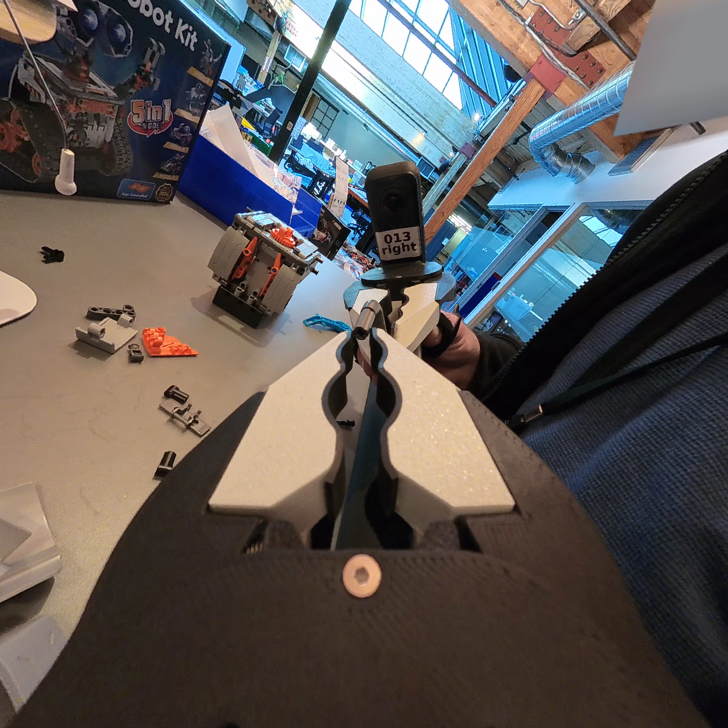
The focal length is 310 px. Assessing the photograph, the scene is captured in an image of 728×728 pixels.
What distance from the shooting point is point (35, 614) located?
12.8cm

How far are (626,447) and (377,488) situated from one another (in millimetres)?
181

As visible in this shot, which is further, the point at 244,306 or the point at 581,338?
the point at 244,306

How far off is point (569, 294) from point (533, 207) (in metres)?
2.134

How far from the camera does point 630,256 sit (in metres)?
0.240

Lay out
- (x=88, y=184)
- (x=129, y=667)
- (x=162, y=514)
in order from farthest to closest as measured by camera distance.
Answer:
(x=88, y=184) → (x=162, y=514) → (x=129, y=667)

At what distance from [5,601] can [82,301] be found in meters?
0.214

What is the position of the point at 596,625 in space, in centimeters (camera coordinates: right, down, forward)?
(3.6, 4.0, 4.7)

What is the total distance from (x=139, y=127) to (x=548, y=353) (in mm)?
510

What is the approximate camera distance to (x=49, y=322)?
223mm

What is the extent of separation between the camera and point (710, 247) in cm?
21.6

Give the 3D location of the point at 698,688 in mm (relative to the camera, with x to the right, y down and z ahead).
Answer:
(146, 141, 133)

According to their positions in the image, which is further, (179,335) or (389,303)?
(179,335)

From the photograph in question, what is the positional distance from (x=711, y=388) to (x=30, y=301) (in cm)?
45.1

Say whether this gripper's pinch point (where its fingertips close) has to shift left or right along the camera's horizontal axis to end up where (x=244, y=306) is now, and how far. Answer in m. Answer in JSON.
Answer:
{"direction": "left", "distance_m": 0.140}

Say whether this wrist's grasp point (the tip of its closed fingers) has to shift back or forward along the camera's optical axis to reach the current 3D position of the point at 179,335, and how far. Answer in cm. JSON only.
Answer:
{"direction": "forward", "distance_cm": 13.9}

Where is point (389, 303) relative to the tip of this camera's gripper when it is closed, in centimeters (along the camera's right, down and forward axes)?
(2.0, -3.2, 8.8)

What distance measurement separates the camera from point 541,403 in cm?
27.3

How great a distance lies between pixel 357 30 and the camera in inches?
194.61

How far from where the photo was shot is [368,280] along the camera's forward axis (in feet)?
0.870

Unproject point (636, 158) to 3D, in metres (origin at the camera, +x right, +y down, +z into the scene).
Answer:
(2.742, -2.069, 3.078)

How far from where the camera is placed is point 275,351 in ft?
1.187

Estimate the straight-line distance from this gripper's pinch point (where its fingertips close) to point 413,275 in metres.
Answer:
0.125

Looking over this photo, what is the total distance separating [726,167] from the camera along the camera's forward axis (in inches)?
7.93

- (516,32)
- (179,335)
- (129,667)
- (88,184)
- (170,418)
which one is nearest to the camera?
(129,667)

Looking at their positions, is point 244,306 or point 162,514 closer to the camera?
point 162,514

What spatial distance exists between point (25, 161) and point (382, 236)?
346 mm
